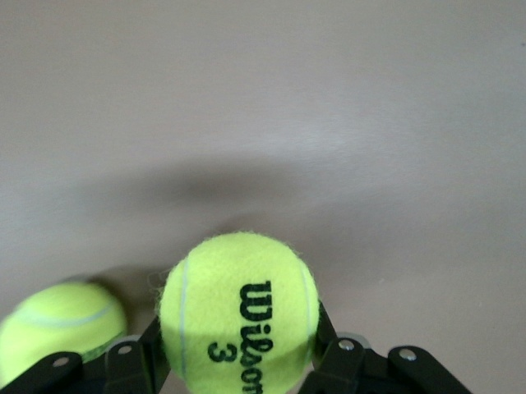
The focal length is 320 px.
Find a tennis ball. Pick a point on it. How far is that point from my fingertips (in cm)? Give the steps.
Where the fingertips would meet: at (244, 314), depth: about 16.4 cm
Tennis ball: at (240, 305), depth: about 11.6 cm
Forward = object depth - fingertip depth = 11.6 - 16.4 = -4.8 cm
Right of the fingertips: about 0.2 cm
Down from the fingertips: about -2.0 cm
Distance = sqrt(forward^2 + right^2 + down^2) = sqrt((-4.8)^2 + 0.2^2 + (-2.0)^2) = 5.2 cm
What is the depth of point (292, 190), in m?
0.223
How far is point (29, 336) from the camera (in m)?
0.180
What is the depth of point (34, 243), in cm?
22.8
